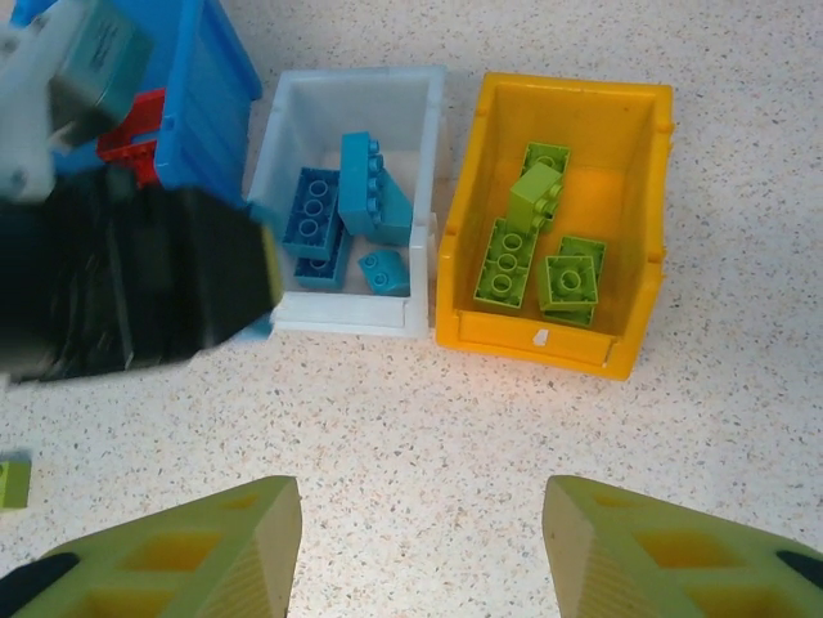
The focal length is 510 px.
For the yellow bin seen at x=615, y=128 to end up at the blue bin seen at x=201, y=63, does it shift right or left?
Left

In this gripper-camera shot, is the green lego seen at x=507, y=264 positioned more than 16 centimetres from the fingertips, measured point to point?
Yes

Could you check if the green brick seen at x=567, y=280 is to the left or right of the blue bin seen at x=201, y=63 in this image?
Right

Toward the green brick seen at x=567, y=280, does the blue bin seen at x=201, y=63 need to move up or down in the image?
Down

